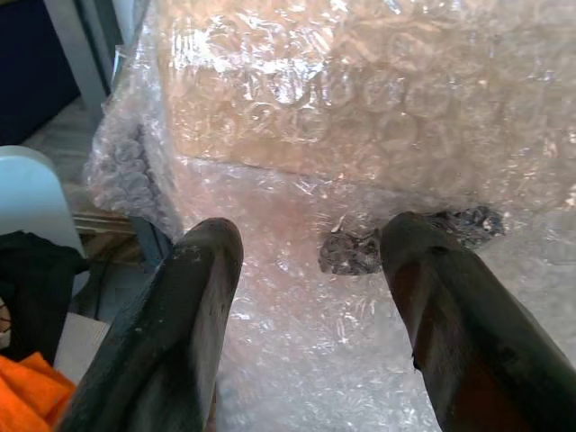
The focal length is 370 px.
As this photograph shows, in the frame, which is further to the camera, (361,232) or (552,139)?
(361,232)

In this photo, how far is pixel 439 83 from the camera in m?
0.087

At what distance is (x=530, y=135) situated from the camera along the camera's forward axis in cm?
9.1

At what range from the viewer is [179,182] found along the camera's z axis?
0.418ft

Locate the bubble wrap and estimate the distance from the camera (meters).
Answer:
(360, 108), 0.094 meters

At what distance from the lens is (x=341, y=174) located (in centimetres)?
10.6

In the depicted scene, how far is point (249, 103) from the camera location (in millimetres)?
99

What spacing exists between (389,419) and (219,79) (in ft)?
0.532

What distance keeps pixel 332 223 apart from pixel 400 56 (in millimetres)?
53

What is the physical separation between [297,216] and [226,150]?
31mm

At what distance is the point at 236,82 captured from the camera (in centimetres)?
9.7

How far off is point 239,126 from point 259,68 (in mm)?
17

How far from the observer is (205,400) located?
71mm

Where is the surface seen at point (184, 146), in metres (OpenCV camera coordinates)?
(-0.033, -0.022, 0.115)

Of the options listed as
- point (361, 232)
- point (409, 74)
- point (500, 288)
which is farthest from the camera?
point (361, 232)

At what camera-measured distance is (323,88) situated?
0.092 metres

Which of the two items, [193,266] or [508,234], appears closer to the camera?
[193,266]

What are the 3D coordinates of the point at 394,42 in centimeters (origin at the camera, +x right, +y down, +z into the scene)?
(2.4, -4.1, 8.6)
